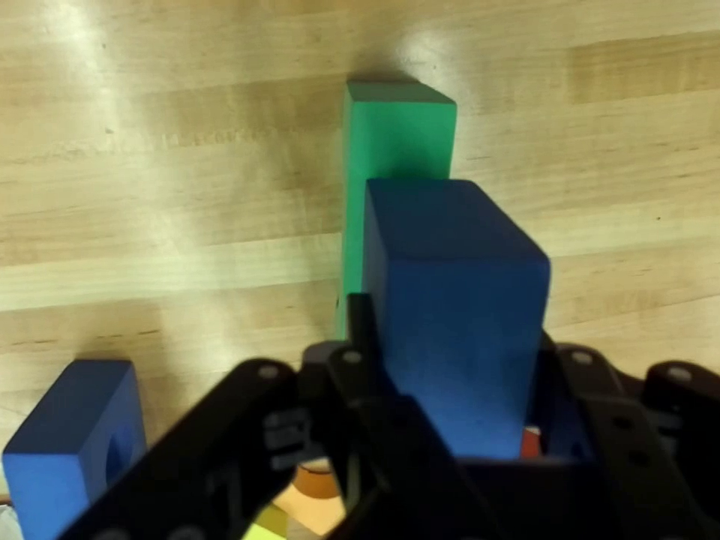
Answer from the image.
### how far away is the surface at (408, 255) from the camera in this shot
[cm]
12.7 cm

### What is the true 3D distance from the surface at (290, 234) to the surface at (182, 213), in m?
0.055 m

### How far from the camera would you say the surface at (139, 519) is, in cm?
7.8 cm

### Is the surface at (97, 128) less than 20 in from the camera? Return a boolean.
true

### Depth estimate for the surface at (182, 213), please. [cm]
27.4 cm

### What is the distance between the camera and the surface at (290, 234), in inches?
11.1 in

